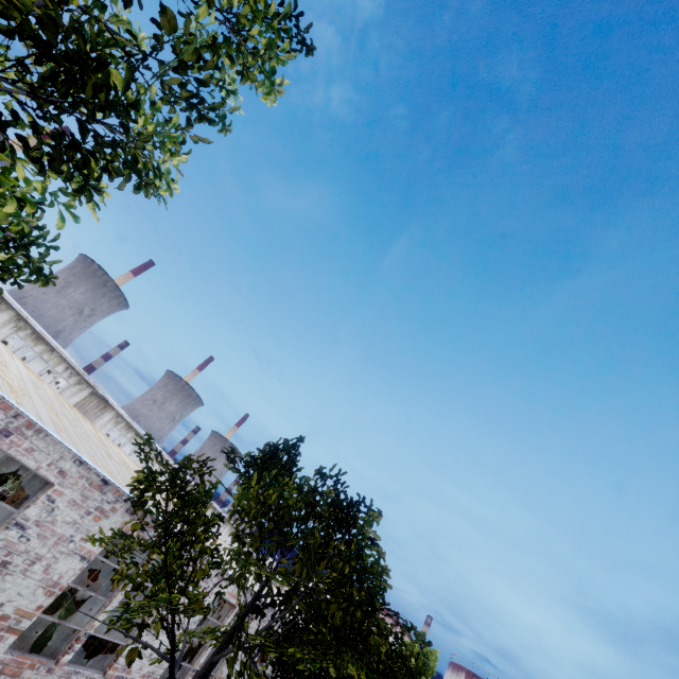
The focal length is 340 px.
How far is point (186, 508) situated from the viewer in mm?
6391

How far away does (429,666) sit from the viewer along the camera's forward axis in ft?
84.0

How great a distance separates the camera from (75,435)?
9781 millimetres

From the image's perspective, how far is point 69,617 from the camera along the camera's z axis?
32.4 ft

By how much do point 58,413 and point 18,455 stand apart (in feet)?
9.77

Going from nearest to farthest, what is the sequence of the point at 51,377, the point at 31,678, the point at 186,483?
the point at 186,483
the point at 31,678
the point at 51,377

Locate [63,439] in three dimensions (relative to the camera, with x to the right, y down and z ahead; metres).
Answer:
(-6.70, 2.43, 8.23)

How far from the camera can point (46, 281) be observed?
16.5 feet

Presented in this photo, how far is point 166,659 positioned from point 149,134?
8.40 m

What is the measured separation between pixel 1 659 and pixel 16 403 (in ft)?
20.9

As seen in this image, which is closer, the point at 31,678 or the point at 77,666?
the point at 31,678

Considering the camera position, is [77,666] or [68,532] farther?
[77,666]

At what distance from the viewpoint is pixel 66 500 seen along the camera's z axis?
8508 millimetres

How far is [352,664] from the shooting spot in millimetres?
5922

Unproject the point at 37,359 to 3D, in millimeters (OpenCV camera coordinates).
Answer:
(-31089, 2022, 34969)

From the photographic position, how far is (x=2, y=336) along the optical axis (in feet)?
76.7

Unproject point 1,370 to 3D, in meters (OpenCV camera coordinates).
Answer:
(-8.43, 0.78, 8.47)

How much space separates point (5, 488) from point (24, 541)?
22.0m

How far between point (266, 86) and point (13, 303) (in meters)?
27.6

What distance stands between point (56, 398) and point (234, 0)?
13.0 m

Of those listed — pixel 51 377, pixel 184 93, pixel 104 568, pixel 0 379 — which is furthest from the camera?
pixel 51 377

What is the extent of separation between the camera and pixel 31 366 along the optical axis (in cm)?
3406
